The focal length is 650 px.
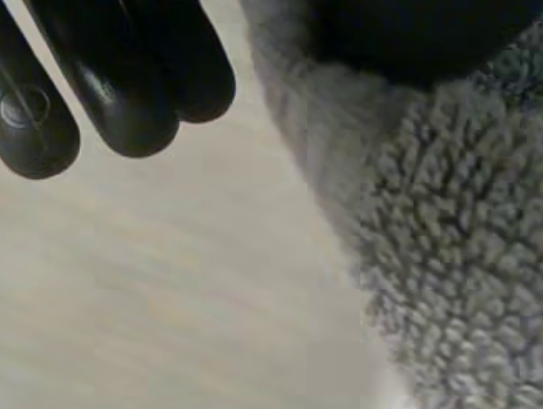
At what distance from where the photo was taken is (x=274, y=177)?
560mm

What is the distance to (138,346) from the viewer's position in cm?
53.8

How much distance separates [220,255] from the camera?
1.808 feet

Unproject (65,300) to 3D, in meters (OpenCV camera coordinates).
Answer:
(-0.168, 0.078, 0.522)

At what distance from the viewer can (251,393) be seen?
0.561 m

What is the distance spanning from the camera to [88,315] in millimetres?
527

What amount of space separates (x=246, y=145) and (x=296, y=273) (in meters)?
0.117

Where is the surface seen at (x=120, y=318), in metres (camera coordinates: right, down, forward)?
(-0.125, 0.093, 0.533)

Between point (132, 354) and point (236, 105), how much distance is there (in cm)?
22.5

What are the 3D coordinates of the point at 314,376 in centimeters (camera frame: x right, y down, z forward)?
(3.5, 14.6, 57.3)

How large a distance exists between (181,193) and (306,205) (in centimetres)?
10.8

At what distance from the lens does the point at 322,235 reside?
1.876 feet

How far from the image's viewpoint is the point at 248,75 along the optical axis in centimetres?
54.9

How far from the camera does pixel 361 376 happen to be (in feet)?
1.911

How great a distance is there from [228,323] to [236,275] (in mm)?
41

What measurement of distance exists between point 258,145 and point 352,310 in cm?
16.4

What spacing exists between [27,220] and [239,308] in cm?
19.0

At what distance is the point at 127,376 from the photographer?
536mm
